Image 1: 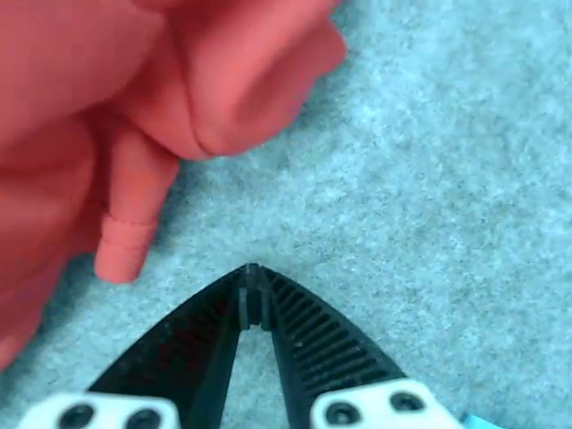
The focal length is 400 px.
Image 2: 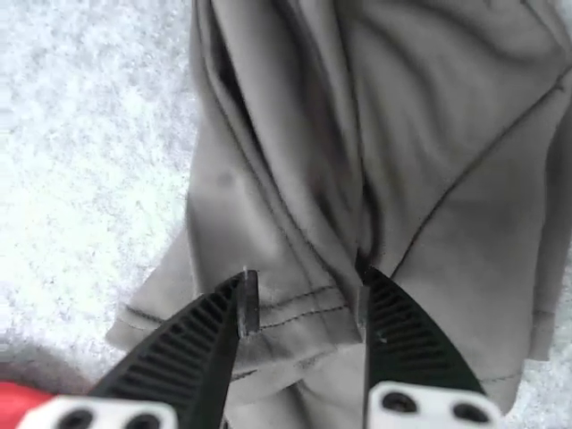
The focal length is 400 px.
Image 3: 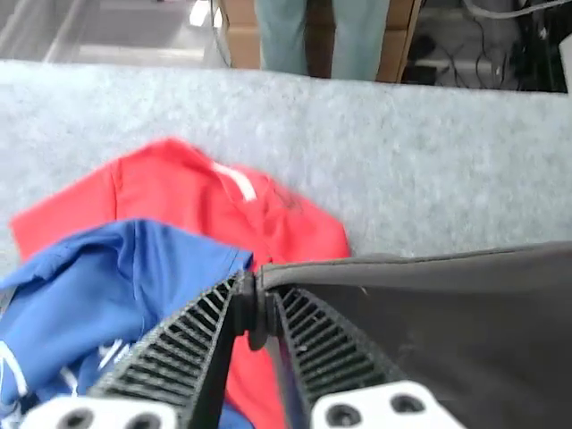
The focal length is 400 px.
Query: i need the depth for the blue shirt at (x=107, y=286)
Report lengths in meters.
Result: 0.287
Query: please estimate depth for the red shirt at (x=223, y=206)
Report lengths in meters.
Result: 0.336
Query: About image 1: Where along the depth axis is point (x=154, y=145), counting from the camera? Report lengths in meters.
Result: 0.100
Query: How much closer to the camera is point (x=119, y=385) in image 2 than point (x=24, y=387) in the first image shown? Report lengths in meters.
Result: 0.048
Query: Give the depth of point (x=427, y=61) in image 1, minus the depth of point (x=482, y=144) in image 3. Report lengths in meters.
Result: -0.223
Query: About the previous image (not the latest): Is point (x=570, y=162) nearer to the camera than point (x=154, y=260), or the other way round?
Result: point (x=570, y=162)
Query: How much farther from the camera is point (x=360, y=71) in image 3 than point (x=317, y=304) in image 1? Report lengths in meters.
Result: 0.807
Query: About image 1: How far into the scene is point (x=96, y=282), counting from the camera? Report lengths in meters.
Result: 0.128
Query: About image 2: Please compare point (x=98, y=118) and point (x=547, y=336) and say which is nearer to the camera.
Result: point (x=547, y=336)
